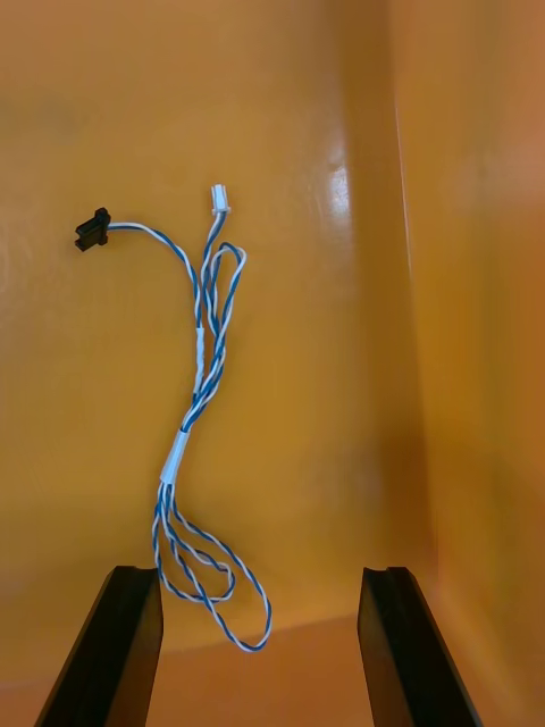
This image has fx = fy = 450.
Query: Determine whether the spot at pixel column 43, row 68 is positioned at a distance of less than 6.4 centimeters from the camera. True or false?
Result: false
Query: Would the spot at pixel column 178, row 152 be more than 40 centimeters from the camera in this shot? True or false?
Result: false
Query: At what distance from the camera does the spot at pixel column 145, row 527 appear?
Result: roughly 16.9 centimeters
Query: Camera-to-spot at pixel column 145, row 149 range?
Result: roughly 14.3 centimeters
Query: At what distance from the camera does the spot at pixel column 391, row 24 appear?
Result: roughly 14.1 centimeters
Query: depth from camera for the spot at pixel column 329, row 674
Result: roughly 16.9 centimeters
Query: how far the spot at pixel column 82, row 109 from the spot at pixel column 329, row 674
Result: roughly 21.6 centimeters
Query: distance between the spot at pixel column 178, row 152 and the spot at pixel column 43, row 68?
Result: roughly 4.6 centimeters
